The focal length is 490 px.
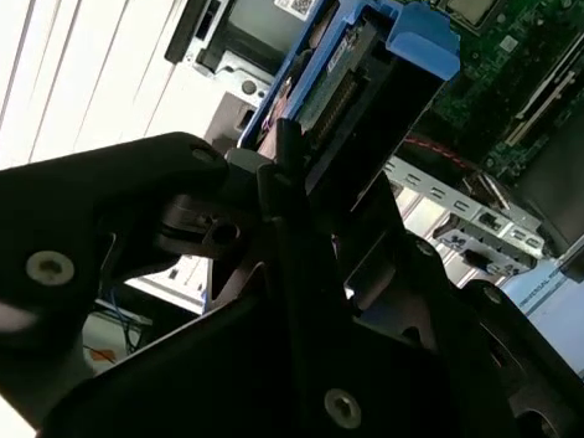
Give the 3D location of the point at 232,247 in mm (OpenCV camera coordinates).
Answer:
(-14, 7, 113)

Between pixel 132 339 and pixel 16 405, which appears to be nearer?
pixel 16 405

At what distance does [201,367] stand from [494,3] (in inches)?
17.76

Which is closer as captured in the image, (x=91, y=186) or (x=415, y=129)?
(x=91, y=186)

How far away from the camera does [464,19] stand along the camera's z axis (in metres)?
0.429

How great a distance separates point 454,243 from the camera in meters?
0.430

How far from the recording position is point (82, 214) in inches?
3.15

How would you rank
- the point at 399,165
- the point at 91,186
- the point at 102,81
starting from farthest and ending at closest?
the point at 102,81 > the point at 399,165 > the point at 91,186

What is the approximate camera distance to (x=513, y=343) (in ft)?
0.356

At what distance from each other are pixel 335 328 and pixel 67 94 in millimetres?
503

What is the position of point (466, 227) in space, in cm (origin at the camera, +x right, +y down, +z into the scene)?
(14.8, 0.7, 41.6)

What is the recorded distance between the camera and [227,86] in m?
0.316

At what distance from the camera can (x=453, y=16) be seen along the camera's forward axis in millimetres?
429

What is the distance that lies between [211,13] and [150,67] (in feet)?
0.684

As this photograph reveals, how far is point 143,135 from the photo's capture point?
0.520 meters

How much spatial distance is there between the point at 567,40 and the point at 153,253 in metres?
0.403

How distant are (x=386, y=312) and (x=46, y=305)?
0.075 m

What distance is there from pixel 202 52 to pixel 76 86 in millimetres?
249

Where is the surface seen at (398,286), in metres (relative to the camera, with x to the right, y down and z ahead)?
(0.024, 0.015, 0.112)

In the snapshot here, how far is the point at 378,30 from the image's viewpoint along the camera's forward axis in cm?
13.0

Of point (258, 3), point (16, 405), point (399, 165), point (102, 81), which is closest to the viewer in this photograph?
point (16, 405)

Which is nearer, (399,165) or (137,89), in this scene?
(399,165)

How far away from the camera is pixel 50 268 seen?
70 mm
